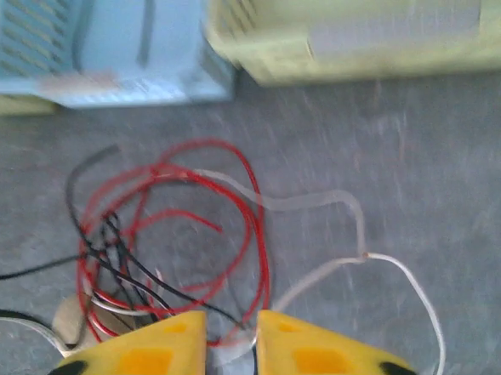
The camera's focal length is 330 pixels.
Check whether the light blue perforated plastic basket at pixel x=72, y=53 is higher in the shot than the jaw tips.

yes

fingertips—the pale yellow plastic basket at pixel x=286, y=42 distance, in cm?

16.1 centimetres

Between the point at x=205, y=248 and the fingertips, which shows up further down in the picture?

the fingertips

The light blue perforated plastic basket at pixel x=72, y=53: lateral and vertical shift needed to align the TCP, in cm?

17.2 centimetres to the left, 6.1 centimetres up

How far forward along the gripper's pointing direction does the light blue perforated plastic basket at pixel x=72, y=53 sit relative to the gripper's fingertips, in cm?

32.0 centimetres

